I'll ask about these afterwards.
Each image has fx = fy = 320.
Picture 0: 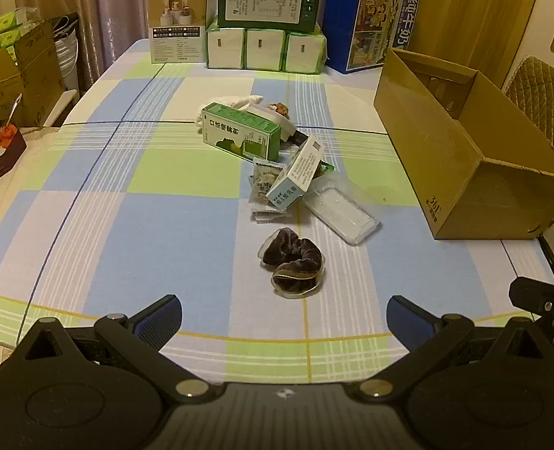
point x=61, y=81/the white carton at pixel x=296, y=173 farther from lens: point x=61, y=81
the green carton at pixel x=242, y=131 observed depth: 40cm
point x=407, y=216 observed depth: 38cm
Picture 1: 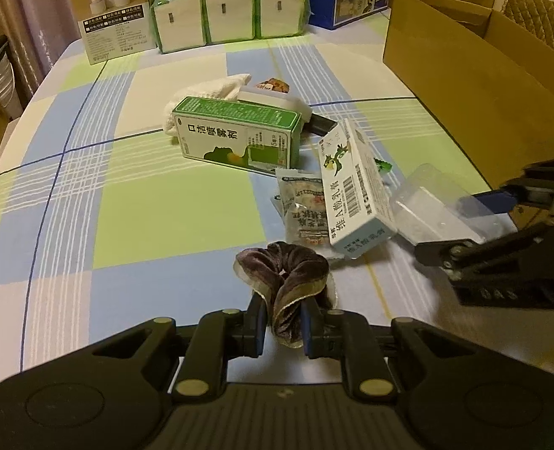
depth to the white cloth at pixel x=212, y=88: 30cm
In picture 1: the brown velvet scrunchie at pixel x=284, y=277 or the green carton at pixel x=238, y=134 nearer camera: the brown velvet scrunchie
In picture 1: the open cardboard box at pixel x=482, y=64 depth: 23cm
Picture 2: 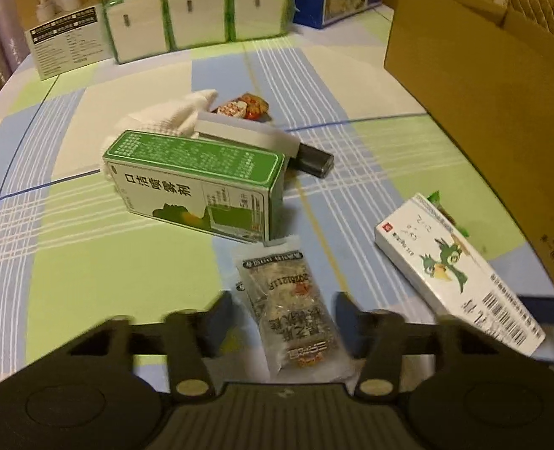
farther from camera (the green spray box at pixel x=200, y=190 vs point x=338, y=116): point x=338, y=116
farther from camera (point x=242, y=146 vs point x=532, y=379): point x=242, y=146
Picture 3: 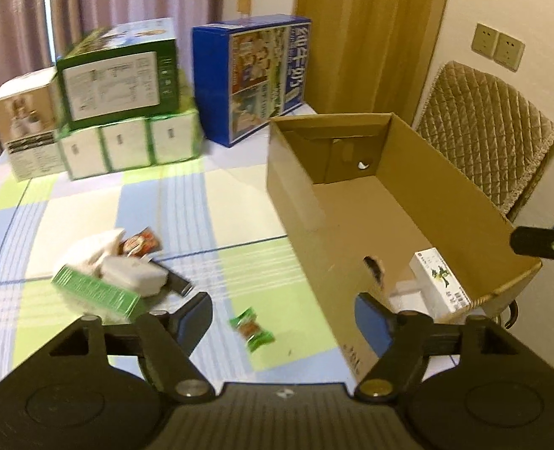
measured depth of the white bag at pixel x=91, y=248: 33cm
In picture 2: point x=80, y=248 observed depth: 20cm
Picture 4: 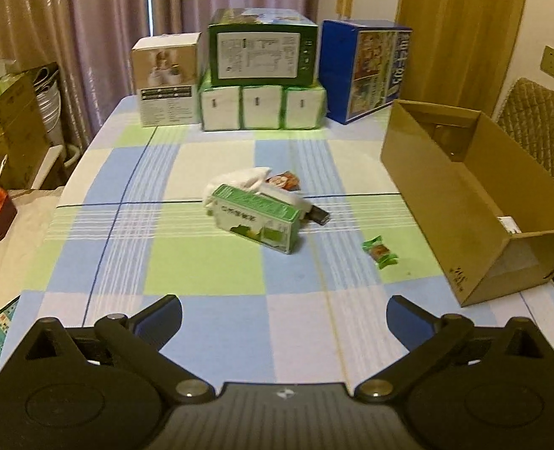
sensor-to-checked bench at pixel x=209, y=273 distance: 38cm
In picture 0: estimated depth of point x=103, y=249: 31cm
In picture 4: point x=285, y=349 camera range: 31cm
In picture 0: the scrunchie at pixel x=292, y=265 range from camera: 28cm
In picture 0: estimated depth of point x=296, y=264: 28cm
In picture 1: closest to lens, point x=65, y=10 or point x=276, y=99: point x=276, y=99
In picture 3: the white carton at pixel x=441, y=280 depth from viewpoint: 36cm
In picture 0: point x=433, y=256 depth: 34cm
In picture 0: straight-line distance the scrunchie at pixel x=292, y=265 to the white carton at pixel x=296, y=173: 10cm
